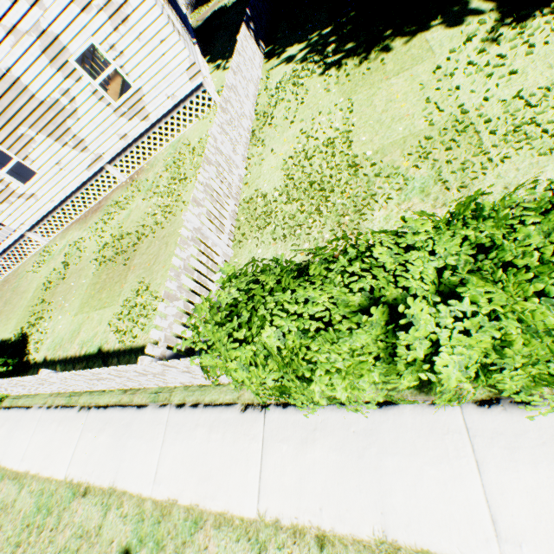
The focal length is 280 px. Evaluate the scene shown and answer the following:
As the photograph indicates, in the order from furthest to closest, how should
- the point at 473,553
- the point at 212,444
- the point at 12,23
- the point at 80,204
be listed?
the point at 80,204, the point at 12,23, the point at 212,444, the point at 473,553

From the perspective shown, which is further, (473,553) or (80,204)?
(80,204)

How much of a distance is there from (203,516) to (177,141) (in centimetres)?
1124

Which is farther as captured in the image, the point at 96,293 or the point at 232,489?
the point at 96,293

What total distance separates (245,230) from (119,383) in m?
3.62

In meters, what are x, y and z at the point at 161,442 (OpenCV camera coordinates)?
(-1.76, 2.52, 4.21)

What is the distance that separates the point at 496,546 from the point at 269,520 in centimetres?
206

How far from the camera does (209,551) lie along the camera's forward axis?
10.3 ft

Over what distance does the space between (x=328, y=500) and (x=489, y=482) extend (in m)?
1.48

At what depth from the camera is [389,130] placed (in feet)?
17.0

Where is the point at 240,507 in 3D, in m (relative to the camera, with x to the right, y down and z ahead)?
(-0.43, 2.69, 3.23)

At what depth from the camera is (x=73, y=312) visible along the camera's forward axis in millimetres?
8016

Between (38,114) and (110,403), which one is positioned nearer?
(110,403)

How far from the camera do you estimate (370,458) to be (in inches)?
112

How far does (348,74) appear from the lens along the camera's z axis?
6766mm

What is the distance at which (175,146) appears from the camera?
10.5 meters

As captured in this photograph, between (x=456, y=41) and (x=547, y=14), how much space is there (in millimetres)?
1313

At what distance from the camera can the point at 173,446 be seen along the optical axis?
4.07 meters

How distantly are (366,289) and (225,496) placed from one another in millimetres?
3185

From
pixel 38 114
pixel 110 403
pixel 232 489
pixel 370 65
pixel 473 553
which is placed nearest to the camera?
pixel 473 553

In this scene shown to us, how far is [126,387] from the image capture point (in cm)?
514

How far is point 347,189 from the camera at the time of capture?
4.98m

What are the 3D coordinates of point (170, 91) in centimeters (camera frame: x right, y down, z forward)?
(-369, -647, 965)
